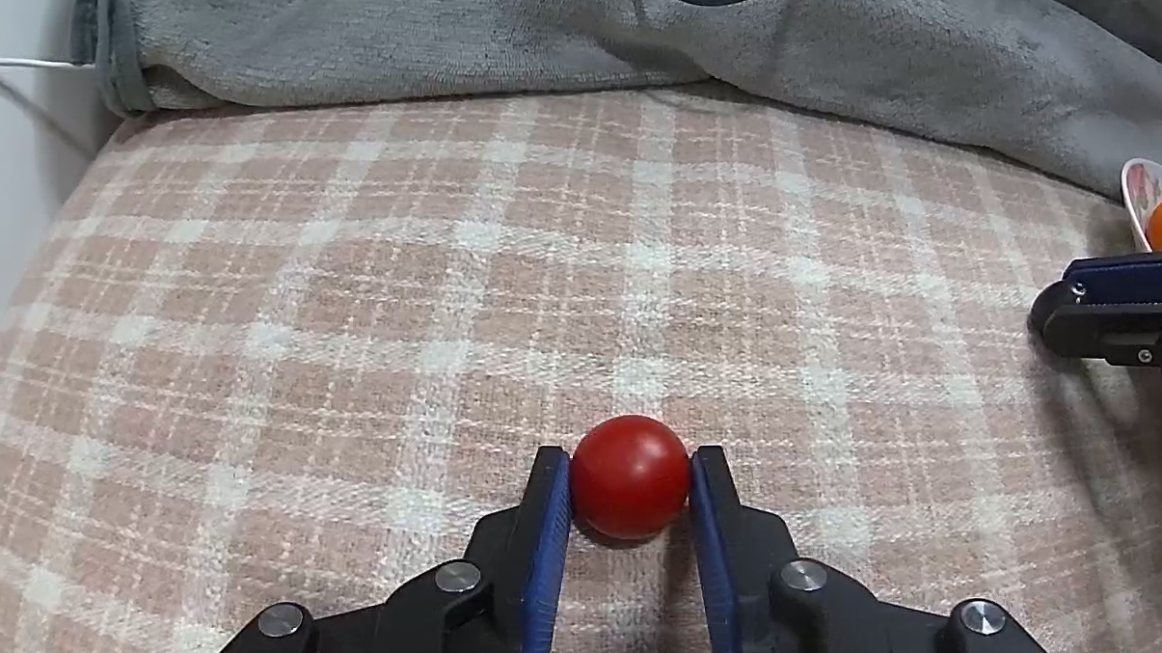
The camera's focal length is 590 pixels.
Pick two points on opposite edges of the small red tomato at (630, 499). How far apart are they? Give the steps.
Real size ≈ 2.8 cm
Opposite edges: (630, 415), (630, 546)
Size in pixels = 546 - 415 = 131 px
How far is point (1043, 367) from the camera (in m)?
0.169
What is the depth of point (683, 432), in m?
0.139
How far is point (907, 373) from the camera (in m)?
0.159
